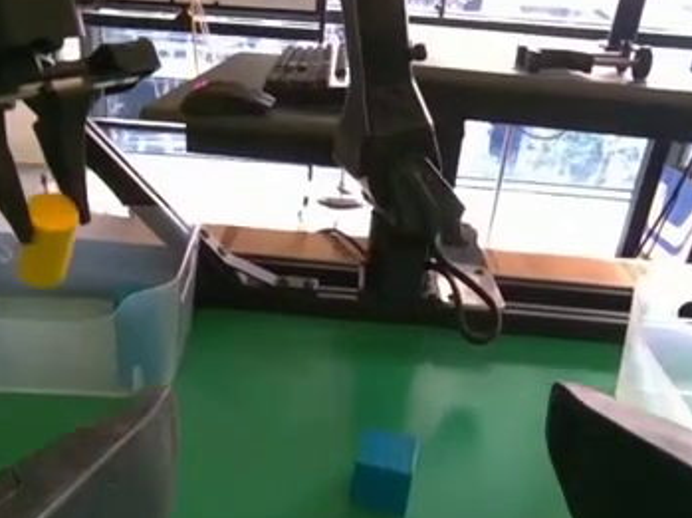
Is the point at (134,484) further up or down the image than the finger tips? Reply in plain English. The point at (134,484) is further down in the image.
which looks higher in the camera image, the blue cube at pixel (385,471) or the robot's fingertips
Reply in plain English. The robot's fingertips are higher in the camera image.
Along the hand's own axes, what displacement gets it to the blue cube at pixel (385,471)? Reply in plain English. Looks like 0.026 m to the right, 0.139 m down and 0.180 m forward.
